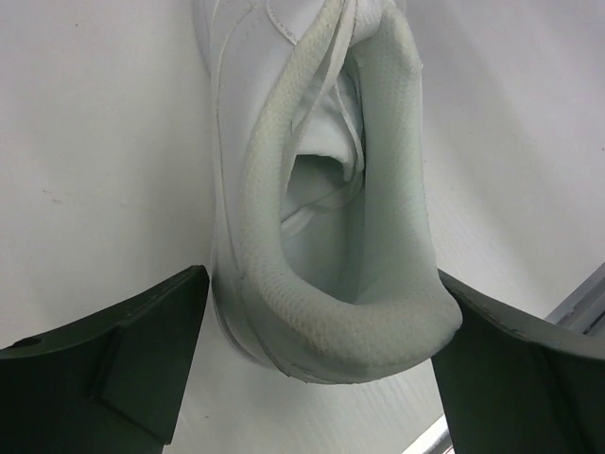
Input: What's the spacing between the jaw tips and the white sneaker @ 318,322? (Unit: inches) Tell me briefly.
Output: The white sneaker @ 318,322 sits 2.4 in from the gripper's fingertips.
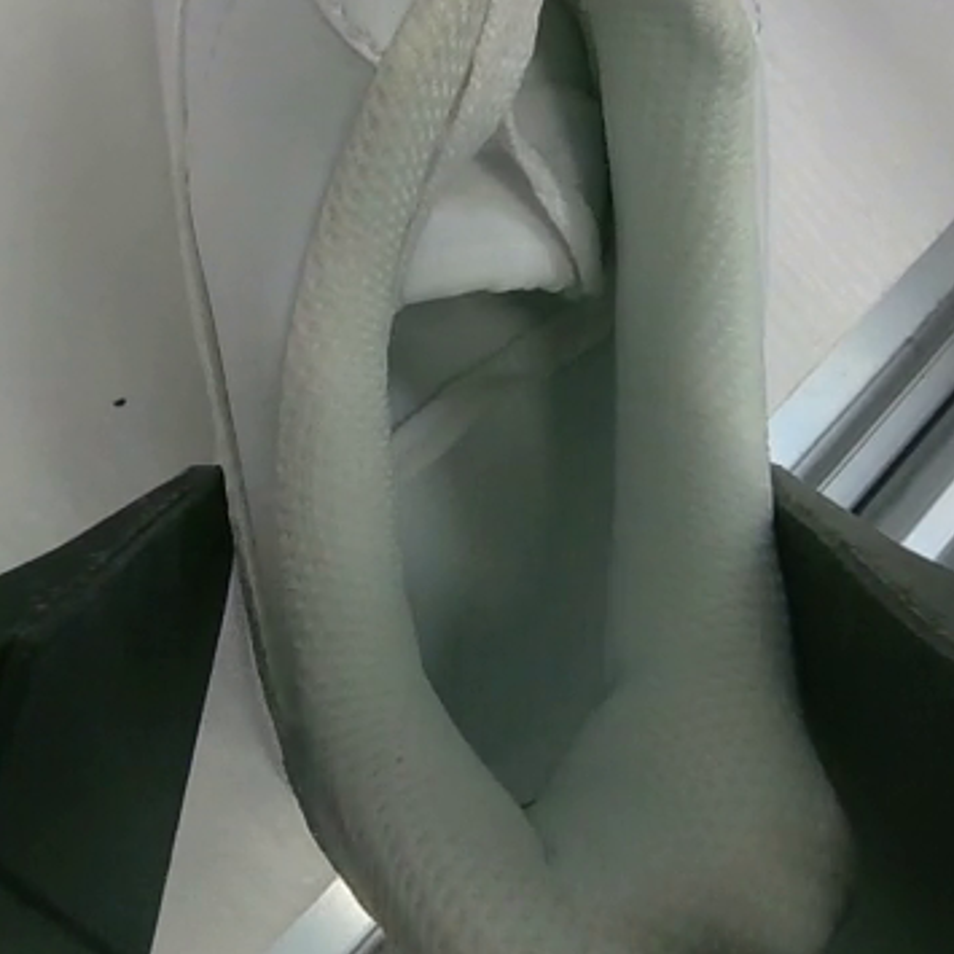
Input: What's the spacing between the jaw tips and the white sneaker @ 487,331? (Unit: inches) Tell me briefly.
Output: The white sneaker @ 487,331 sits 2.1 in from the gripper's fingertips.
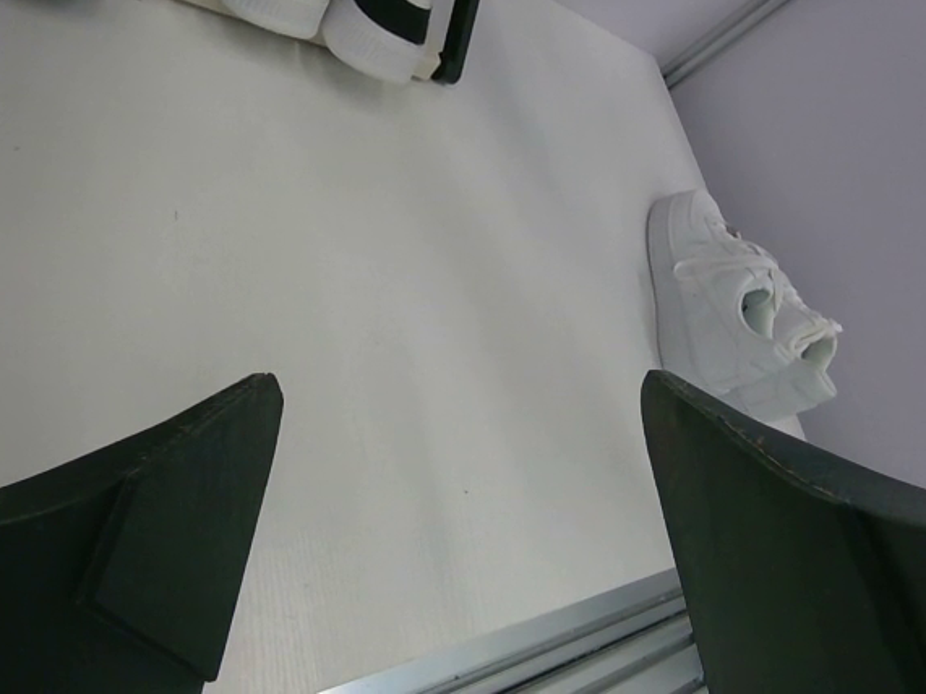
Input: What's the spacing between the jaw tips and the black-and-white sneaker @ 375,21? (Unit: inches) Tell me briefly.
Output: The black-and-white sneaker @ 375,21 sits 14.7 in from the gripper's fingertips.
